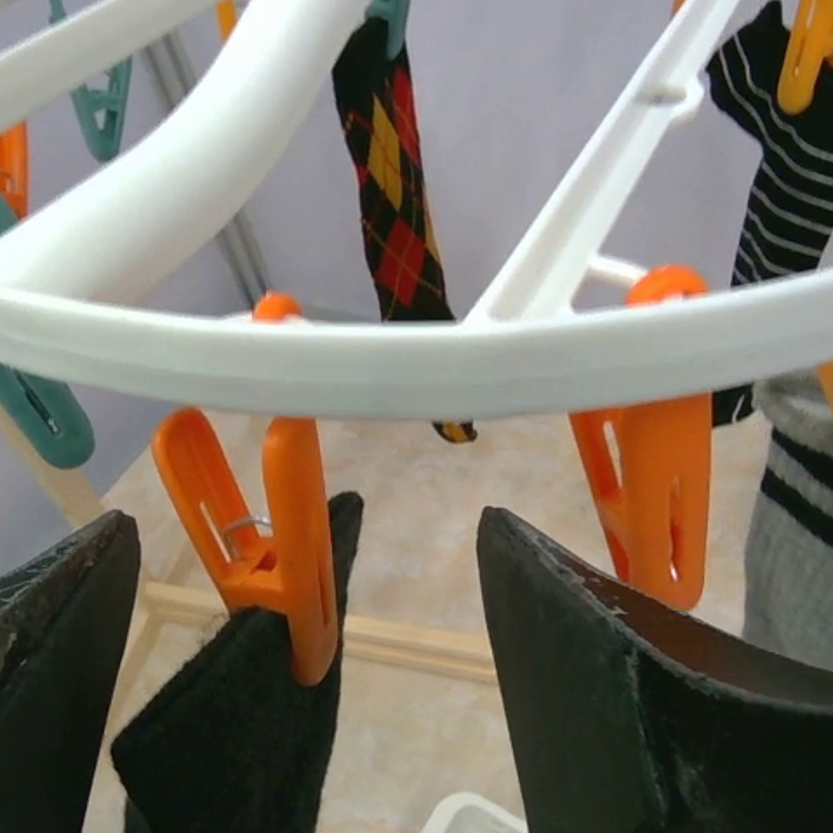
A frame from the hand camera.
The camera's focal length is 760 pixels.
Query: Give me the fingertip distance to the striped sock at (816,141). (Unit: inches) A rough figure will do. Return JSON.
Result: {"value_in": 11}
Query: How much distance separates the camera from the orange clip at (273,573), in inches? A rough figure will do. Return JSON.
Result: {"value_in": 5}
